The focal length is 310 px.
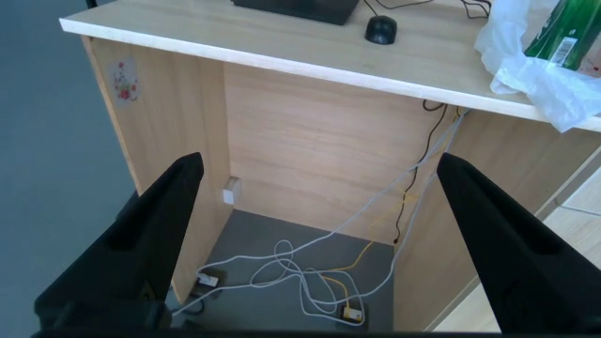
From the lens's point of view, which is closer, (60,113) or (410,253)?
(410,253)

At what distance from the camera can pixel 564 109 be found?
1.107ft

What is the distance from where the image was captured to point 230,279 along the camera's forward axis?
1122mm

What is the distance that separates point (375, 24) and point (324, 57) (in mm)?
137

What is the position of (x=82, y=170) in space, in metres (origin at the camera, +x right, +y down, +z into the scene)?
(-1.035, -0.022, 1.438)

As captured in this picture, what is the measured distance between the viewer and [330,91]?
887 millimetres

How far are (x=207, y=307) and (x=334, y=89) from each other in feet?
2.751

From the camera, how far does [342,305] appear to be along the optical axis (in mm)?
1089

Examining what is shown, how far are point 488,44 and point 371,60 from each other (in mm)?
168

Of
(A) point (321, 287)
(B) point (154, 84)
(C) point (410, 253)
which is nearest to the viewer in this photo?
(B) point (154, 84)

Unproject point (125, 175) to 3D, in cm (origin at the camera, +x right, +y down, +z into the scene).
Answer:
(-82.5, 0.0, 143.3)

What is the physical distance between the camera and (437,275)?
810 mm

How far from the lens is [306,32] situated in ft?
1.594

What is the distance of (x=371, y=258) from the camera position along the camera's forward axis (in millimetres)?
1211

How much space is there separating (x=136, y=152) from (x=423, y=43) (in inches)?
22.76

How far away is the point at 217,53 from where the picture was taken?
16.07 inches

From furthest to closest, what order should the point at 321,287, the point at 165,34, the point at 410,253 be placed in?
the point at 321,287
the point at 410,253
the point at 165,34

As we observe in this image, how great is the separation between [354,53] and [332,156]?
0.611 metres

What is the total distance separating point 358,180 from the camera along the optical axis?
3.571ft

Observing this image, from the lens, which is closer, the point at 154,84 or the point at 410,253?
the point at 154,84

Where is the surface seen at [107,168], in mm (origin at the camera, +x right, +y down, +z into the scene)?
(-921, -31, 1450)

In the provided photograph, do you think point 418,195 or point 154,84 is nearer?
point 154,84

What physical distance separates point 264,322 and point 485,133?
2.872ft
